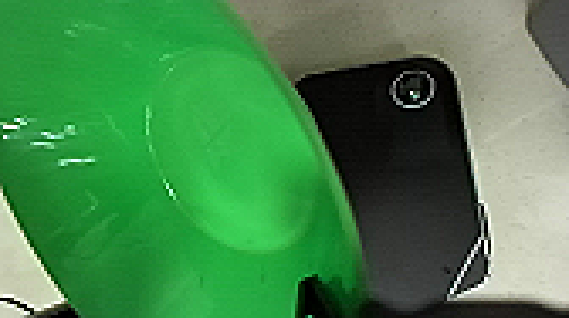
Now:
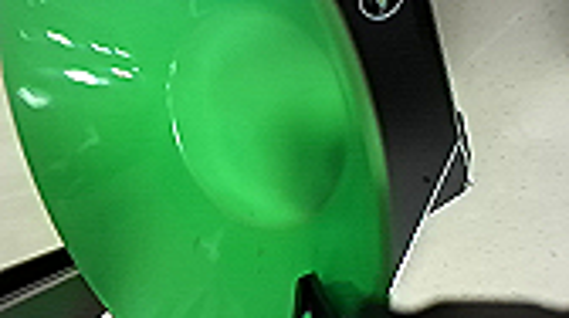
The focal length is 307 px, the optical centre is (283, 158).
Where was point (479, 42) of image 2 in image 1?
[499, 131]
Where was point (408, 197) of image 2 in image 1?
[425, 288]
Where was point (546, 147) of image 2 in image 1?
[566, 243]
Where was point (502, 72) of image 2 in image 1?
[522, 163]
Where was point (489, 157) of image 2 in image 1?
[506, 245]
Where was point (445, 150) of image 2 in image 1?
[466, 244]
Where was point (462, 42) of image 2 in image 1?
[482, 129]
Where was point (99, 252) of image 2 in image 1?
out of view
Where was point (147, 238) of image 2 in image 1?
out of view
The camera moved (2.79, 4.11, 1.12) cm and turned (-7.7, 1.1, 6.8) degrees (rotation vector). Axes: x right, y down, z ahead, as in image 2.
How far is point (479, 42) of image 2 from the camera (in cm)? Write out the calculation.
Same point in image 1: (499, 131)
Lens distortion: small
Without the rotation = (499, 131) rotated by (7.7, -1.1, -6.8) degrees = (489, 64)
Disparity in y = 64 − 42 = 22 px
Pixels from centre = 64 − 158 = -94 px
Depth = (focal length × move down − pixels from centre × move ahead) / disparity = (307 × 4.11 − (-94) × 1.12) / 22 = (1261.77 − (-105.28)) / 22 = 1367.05 / 22 = 62.1 cm
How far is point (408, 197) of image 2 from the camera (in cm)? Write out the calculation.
Same point in image 1: (425, 288)
Lens distortion: small
Without the rotation = (425, 288) rotated by (7.7, -1.1, -6.8) degrees = (423, 225)
Disparity in y = 225 − 197 = 28 px
Pixels from centre = 225 − 158 = 67 px
Depth = (focal length × move down − pixels from centre × move ahead) / disparity = (307 × 4.11 − 67 × 1.12) / 28 = (1261.77 − 75.04) / 28 = 1186.73 / 28 = 42.4 cm
